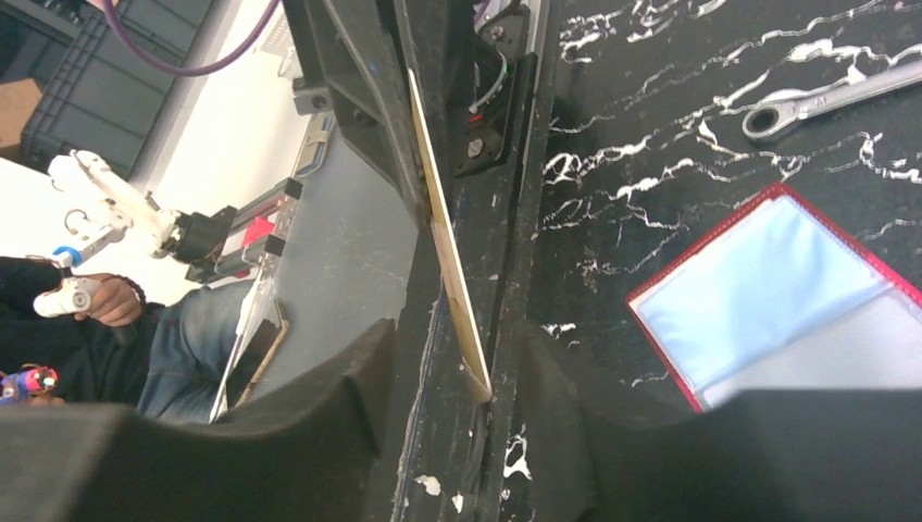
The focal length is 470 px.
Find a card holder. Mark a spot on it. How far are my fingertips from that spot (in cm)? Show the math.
Where the fingertips would meet: pixel (455, 326), depth ~ 14.9 cm
Card holder: pixel (779, 309), depth ~ 22.0 cm
Ahead = object depth - fingertip depth = 22.0 - 14.9 = 7.1 cm
Right of the fingertips ~ 15.1 cm
Down from the fingertips ~ 0.1 cm
Straight-line distance = sqrt(ahead**2 + right**2 + down**2) = sqrt(7.1**2 + 15.1**2 + 0.1**2) = 16.7 cm
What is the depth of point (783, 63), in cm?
27.2
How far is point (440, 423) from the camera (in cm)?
37.3
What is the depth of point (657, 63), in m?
0.342
